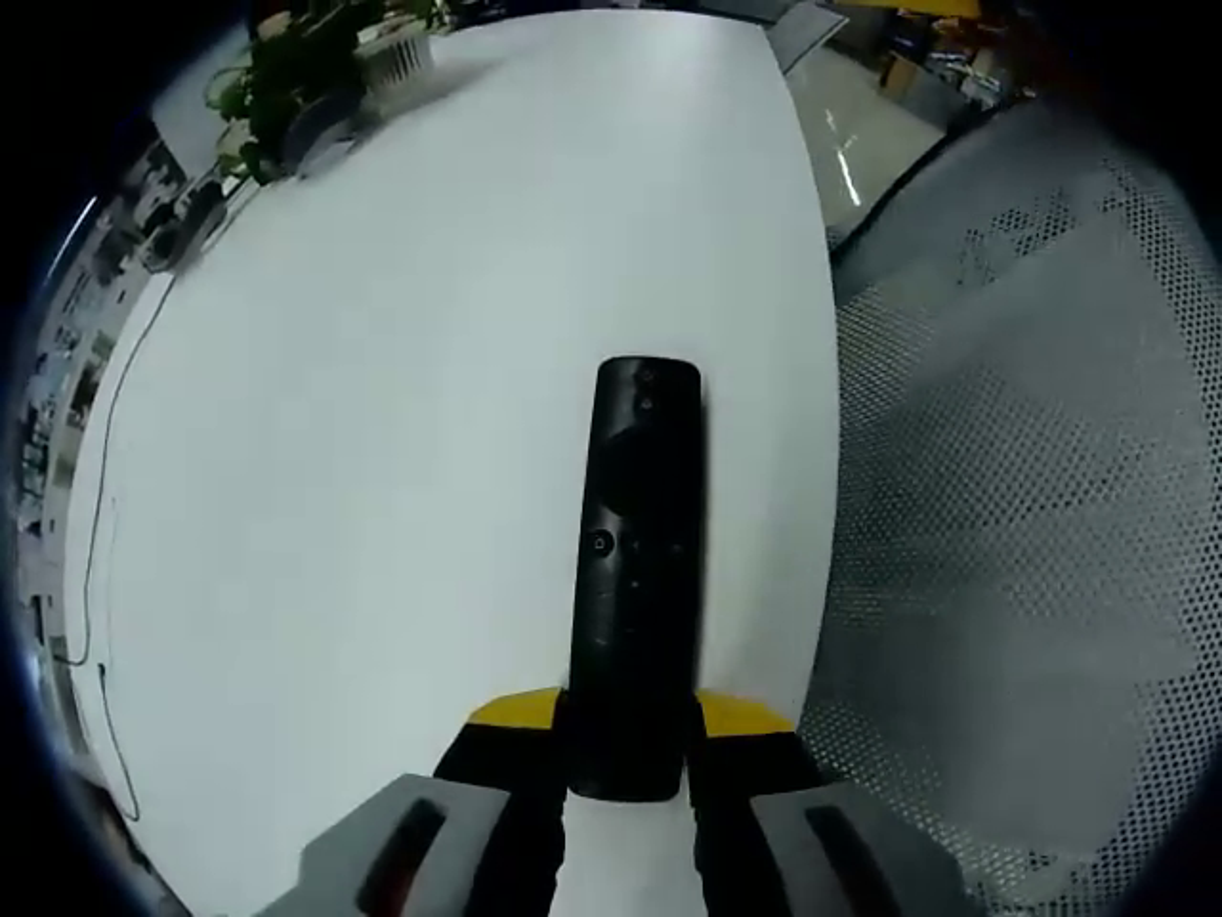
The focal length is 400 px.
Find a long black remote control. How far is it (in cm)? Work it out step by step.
Location: (636, 554)
Edges: (577, 572), (702, 587)
Size in pixels = sqrt((702 - 577)^2 + (587 - 572)^2) = 126 px
Actual size ≈ 3.6 cm
Depth = focal length * actual size / size in pixels = 400 * 3.6 / 126 = 11.4 cm
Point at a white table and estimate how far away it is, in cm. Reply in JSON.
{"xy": [382, 421], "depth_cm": 14.7}
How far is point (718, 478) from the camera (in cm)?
14.1
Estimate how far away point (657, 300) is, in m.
0.16
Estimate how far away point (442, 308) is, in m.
0.16
